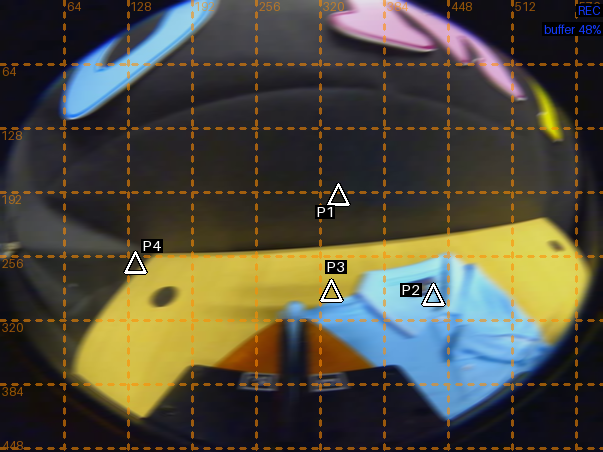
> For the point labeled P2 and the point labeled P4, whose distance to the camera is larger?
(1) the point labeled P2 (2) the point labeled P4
(2)
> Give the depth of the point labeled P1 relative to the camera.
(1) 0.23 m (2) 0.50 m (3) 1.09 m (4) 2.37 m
(1)
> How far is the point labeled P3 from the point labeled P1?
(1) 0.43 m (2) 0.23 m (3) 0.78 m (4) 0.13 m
(4)
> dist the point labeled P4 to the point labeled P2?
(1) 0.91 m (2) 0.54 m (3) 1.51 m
(2)
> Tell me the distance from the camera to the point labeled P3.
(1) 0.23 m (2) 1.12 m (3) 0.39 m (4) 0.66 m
(1)
